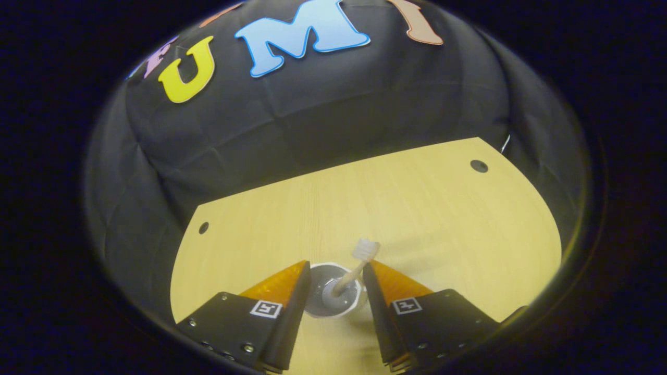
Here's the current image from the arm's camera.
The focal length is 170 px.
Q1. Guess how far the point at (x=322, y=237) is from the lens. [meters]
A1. 0.327 m.

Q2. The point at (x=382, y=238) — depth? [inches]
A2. 12.0 in.

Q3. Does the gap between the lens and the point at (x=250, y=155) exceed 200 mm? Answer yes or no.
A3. Yes.

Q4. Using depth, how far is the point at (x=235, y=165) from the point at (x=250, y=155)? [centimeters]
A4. 9.1 cm.

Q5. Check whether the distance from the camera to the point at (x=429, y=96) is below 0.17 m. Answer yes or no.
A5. No.

